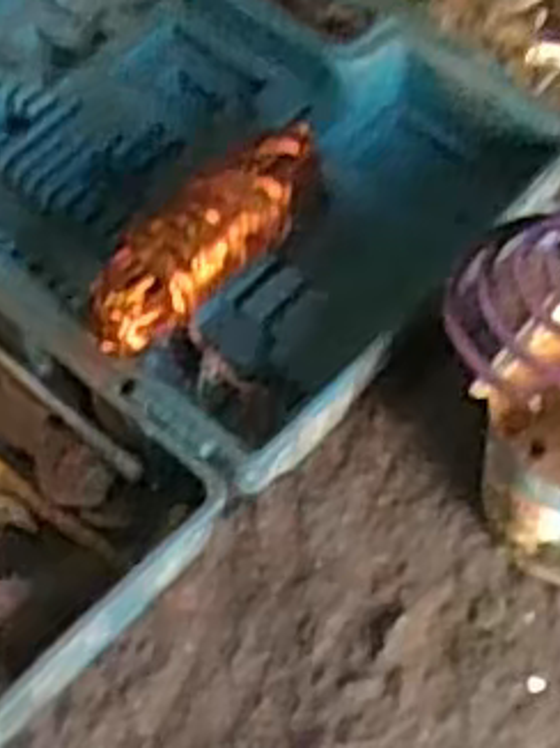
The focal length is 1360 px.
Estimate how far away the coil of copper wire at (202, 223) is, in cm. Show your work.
Edge pixels: (92, 330), (313, 139)
Physical span ~ 16.0 cm
Span in the image = sqrt((313 - 92)**2 + (330 - 139)**2) = 292 px
Depth = focal length * physical span / span in the image = 1360 * 16.0 / 292 = 74.5 cm
